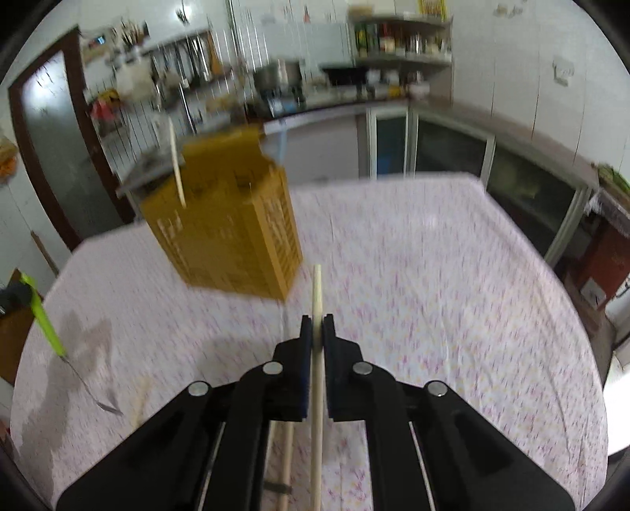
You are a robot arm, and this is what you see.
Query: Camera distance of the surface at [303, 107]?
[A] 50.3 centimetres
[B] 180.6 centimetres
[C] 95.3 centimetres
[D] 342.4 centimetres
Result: C
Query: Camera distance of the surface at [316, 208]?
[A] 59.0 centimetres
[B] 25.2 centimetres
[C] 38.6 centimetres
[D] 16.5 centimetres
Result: C
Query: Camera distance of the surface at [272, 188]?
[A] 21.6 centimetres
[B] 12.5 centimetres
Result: A
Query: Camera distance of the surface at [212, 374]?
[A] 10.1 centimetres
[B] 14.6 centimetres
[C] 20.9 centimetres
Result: C
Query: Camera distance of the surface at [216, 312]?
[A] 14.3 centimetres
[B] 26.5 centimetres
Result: B
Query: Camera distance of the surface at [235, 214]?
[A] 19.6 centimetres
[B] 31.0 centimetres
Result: A
